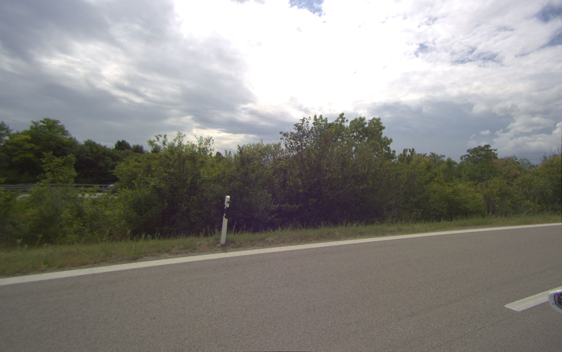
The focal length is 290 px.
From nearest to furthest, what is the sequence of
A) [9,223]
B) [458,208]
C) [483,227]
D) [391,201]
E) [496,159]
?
[483,227]
[9,223]
[391,201]
[458,208]
[496,159]

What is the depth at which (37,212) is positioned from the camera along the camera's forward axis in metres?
9.96

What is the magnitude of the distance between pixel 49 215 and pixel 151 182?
3611mm

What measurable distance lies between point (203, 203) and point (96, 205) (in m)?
3.88

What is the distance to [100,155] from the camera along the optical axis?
56811 millimetres

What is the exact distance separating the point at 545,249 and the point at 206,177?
42.2 ft

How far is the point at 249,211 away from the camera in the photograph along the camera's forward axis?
477 inches

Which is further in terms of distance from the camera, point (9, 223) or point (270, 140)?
point (270, 140)

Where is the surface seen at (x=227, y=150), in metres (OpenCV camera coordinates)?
(-4.73, -2.28, 24.39)

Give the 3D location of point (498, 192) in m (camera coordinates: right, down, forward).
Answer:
(16.04, 1.05, 21.48)

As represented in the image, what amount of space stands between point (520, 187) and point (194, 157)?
2602cm

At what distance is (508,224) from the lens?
9922 millimetres

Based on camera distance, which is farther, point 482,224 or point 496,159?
point 496,159

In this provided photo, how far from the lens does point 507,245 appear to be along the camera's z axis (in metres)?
6.80

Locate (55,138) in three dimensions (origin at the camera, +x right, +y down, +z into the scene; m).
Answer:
(-40.66, -6.77, 51.43)

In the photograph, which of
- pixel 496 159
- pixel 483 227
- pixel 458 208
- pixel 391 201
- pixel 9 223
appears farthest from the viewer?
pixel 496 159

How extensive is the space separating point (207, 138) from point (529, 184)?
27.6m

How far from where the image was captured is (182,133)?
46.2 feet

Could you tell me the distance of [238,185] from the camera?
11022 millimetres

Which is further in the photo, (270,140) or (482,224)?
(270,140)

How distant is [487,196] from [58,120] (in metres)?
66.3

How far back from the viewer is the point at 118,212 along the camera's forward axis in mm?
11054

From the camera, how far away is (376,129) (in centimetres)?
2295
